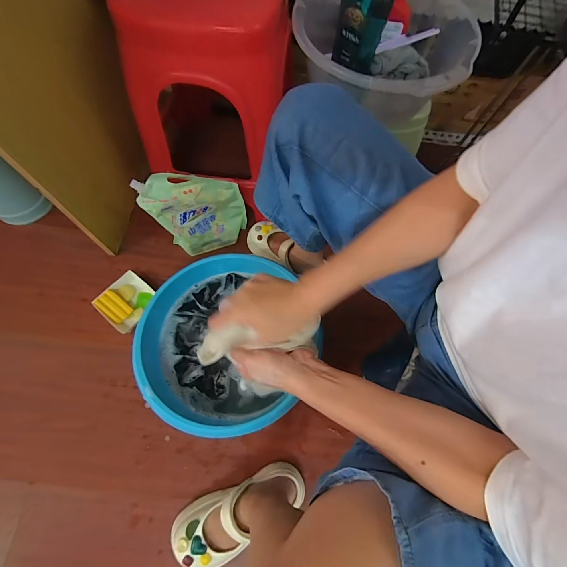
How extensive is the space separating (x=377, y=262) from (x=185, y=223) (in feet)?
1.741

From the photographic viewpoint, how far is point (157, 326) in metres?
0.657

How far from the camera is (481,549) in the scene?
0.863 ft

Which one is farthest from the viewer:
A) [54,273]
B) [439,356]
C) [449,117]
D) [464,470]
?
[449,117]

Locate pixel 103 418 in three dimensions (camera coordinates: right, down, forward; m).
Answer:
(-0.402, 0.300, 0.666)

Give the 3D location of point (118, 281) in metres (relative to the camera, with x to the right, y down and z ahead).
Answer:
(-0.432, -0.005, 0.783)

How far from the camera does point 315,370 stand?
0.363 metres

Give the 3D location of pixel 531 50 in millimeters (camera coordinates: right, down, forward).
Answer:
(584, -549, 705)

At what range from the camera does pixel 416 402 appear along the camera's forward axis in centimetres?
33.2

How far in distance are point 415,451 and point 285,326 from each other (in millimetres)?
182

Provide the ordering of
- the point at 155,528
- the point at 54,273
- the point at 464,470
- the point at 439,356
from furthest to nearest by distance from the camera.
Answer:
the point at 54,273
the point at 155,528
the point at 439,356
the point at 464,470

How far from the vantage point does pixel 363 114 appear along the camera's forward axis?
406 millimetres

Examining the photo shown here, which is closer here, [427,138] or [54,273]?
[54,273]

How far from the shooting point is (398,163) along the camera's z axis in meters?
0.401

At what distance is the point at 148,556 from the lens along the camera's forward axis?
584mm

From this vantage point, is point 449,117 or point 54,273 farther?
point 449,117

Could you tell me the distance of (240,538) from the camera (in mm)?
537

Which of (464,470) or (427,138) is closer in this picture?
(464,470)

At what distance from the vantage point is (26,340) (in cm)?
73.8

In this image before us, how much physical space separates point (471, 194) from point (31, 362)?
941mm

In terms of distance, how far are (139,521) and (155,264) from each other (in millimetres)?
574

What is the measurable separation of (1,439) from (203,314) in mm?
519

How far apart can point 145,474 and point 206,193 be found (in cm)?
61.9
